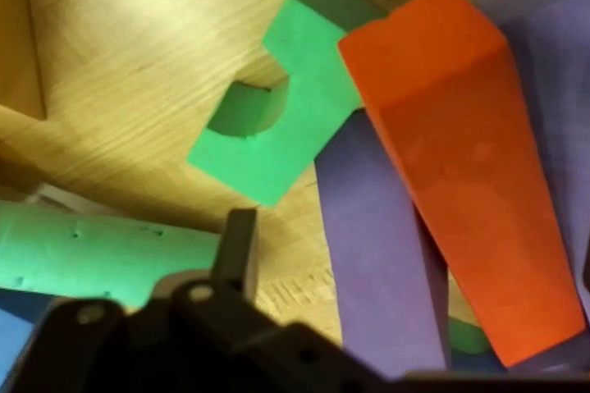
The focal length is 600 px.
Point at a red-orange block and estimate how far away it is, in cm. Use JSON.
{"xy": [428, 59], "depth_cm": 14.7}
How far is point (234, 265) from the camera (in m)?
0.13
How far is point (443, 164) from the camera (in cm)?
16.2
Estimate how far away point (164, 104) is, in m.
0.25
